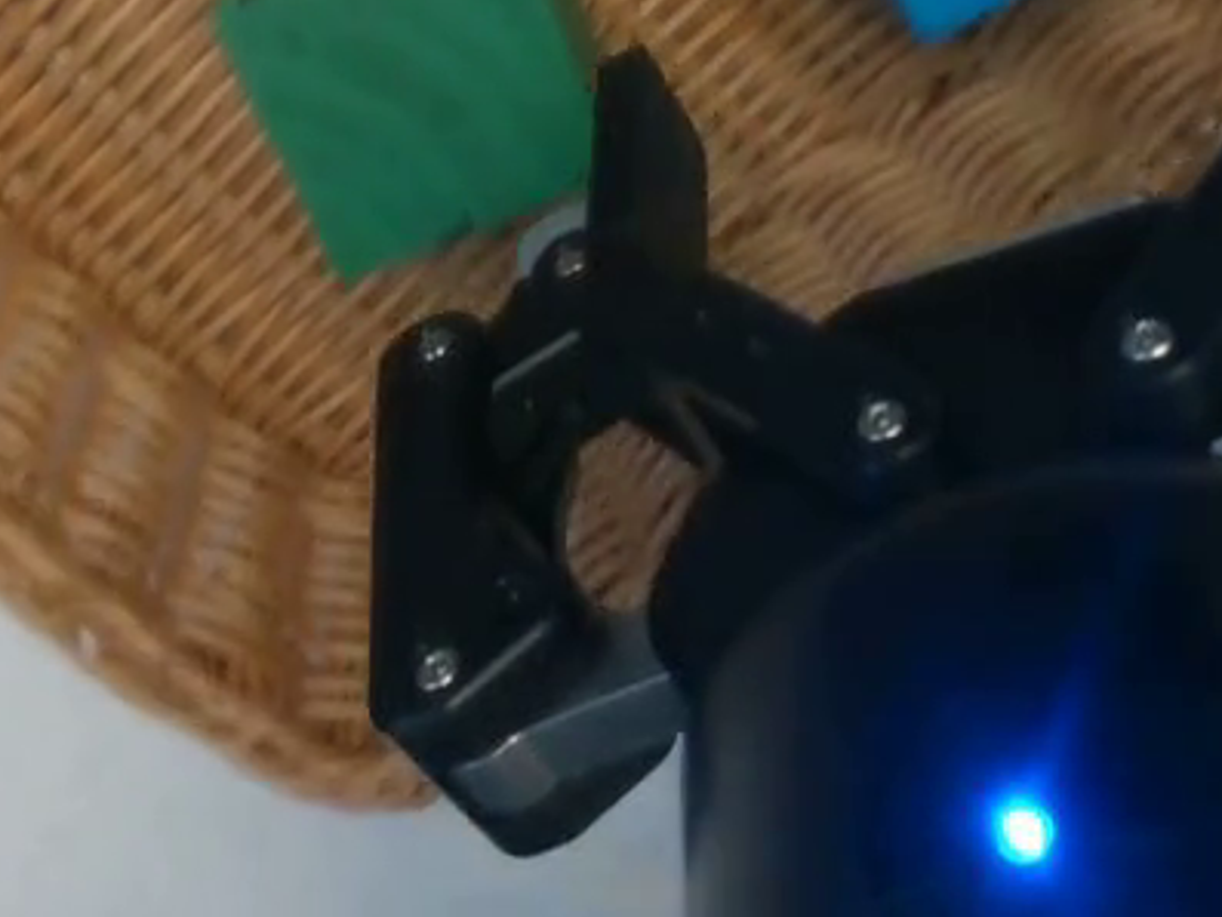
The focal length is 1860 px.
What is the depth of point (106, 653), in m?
0.32
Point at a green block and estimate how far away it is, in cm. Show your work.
Position in the image: (414, 53)
Edge pixels: (271, 140), (580, 10)
Size in the image = sqrt((580 - 271)^2 + (140 - 10)^2) = 335 px
Actual size: about 5.2 cm
Depth = focal length * actual size / size in the image = 1860 * 5.2 / 335 = 28.9 cm
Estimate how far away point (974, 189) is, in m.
0.32
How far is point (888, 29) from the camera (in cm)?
34.0
